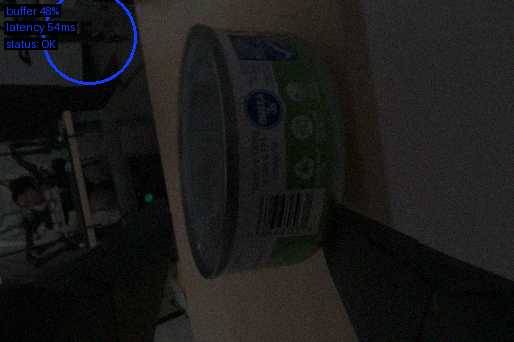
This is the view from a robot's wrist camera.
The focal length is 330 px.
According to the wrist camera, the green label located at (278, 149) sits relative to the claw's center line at 1.1 inches up.
